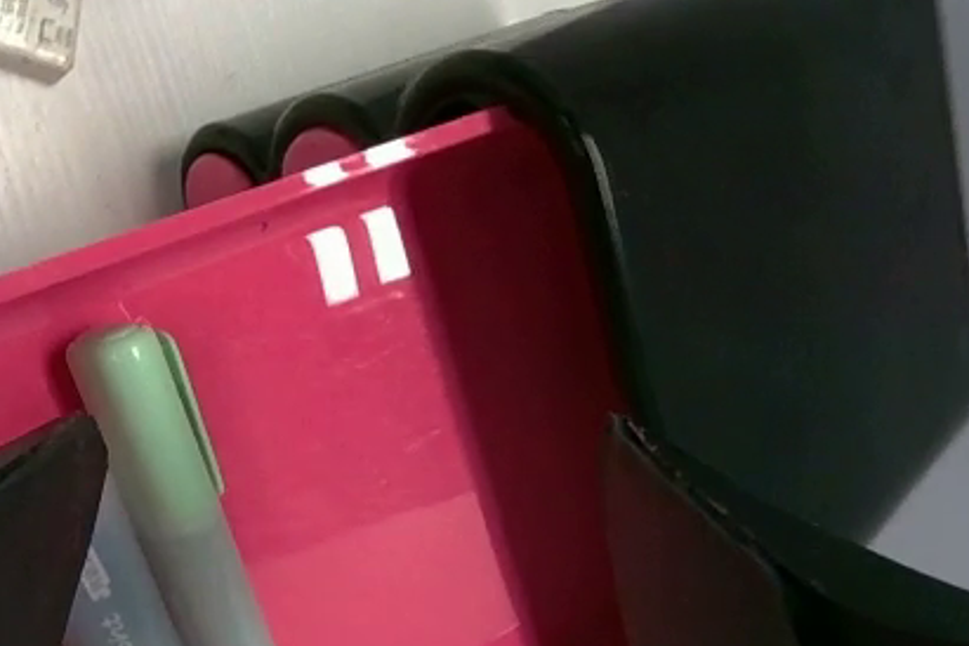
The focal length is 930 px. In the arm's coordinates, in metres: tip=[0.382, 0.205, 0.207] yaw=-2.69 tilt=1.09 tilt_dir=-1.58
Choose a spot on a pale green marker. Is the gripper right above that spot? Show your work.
Pale green marker: pixel (128, 371)
Going straight down, the gripper lands at: (177, 420)
Offset right in the image ~ -0.010 m
Offset up in the image ~ 0.011 m
Image right, in the arm's axes = (cos(yaw), sin(yaw)) = (cos(-2.69), sin(-2.69)) = (-0.900, -0.436)
Image up, in the arm's axes = (-sin(yaw), cos(yaw)) = (0.436, -0.900)
Move = offset right * image right + offset up * image up = -0.010 * (-0.900, -0.436) + 0.011 * (0.436, -0.900) = (0.014, -0.006) m
New position = tip + move = (0.382, 0.205) + (0.014, -0.006) = (0.396, 0.199) m
Distance to move = sqrt(0.014**2 + (-0.006)**2) = 0.015 m
Lined up (within 0.02 m)? 0.015 < 0.02, so yes
